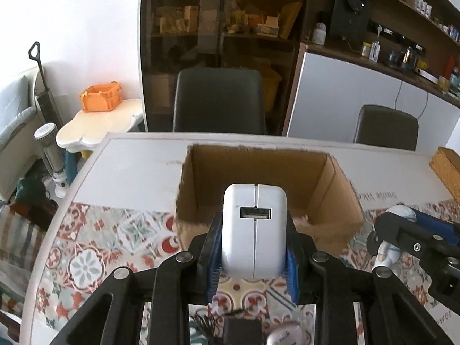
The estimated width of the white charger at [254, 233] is 29 millimetres.
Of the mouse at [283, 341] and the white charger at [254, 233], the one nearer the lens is the white charger.
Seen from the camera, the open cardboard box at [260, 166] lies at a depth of 345 millimetres.
